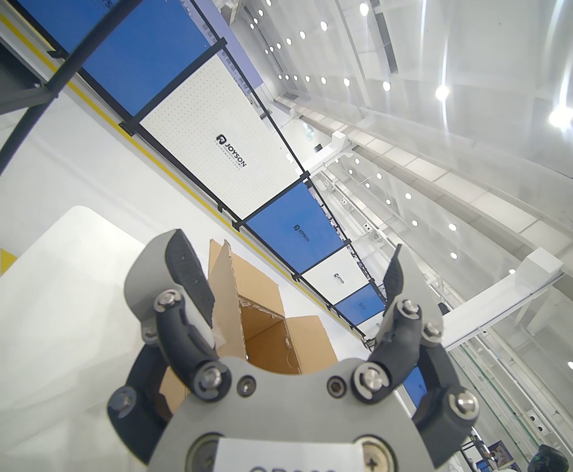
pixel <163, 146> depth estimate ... 2.1 metres
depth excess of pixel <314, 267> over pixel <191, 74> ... 1.9 metres
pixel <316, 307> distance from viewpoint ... 4.0 metres
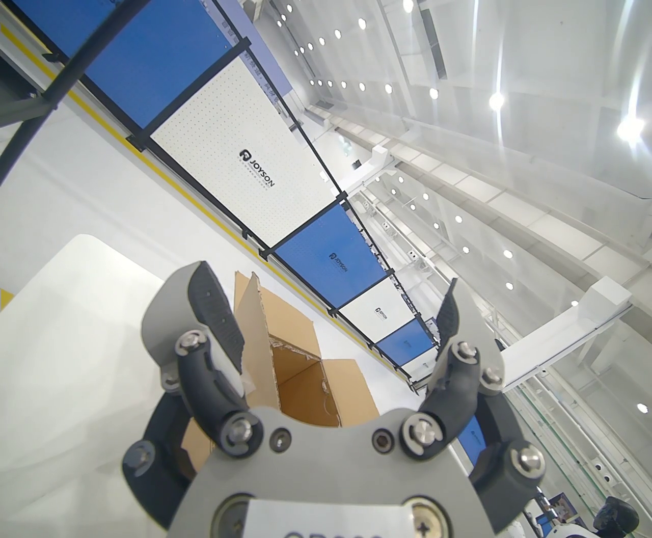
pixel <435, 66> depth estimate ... 6.8 metres
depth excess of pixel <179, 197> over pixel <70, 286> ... 1.6 metres
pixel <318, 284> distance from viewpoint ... 3.3 metres
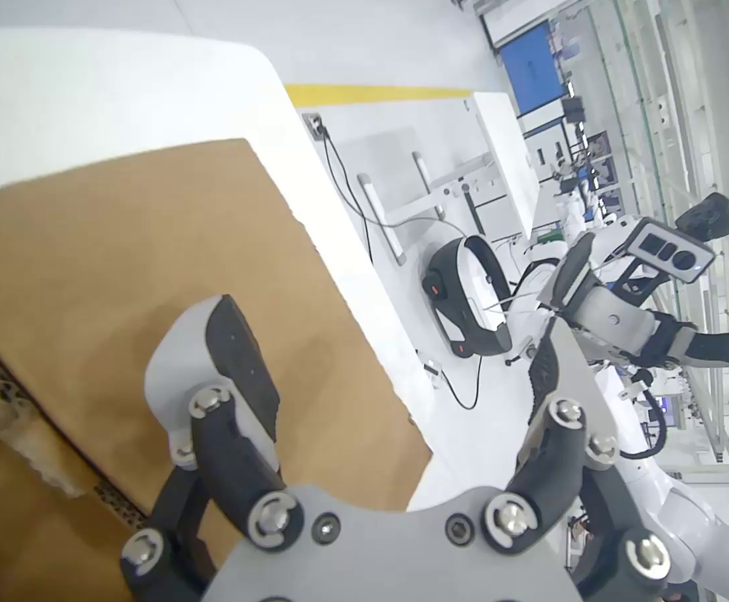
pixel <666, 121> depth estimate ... 4.8 metres
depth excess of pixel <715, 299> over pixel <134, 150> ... 4.3 metres
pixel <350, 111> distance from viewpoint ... 1.7 metres
